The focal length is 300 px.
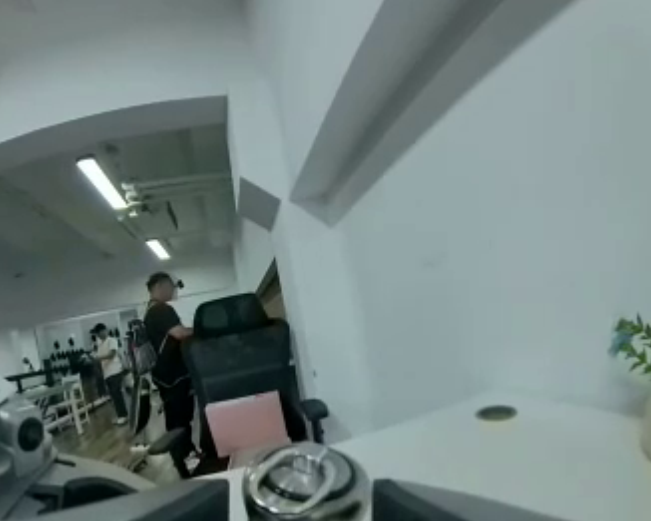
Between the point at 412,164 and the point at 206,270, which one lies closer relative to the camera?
the point at 412,164

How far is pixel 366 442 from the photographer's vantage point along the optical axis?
1.362ft

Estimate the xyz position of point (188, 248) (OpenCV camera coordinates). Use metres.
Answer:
(-2.236, -0.262, 4.736)

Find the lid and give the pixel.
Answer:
(302,514)

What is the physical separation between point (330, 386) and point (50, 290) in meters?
5.291

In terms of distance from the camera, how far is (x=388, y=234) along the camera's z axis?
0.905 metres

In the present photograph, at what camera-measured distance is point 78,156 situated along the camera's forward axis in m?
2.371

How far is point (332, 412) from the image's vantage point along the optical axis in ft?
3.678

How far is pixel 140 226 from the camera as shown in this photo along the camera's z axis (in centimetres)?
410.6

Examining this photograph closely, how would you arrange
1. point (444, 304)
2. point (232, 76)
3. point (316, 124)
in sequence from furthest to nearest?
1. point (232, 76)
2. point (316, 124)
3. point (444, 304)

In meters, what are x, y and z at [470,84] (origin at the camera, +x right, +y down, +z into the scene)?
(0.278, -0.348, 0.548)

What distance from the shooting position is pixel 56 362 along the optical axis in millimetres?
3592

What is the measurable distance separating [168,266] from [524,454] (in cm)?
512.5

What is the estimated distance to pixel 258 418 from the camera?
1119mm

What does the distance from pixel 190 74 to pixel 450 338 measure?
169.1 centimetres

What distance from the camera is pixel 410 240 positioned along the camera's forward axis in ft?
2.642

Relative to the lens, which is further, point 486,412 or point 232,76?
point 232,76

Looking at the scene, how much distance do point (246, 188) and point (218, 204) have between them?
352.3cm
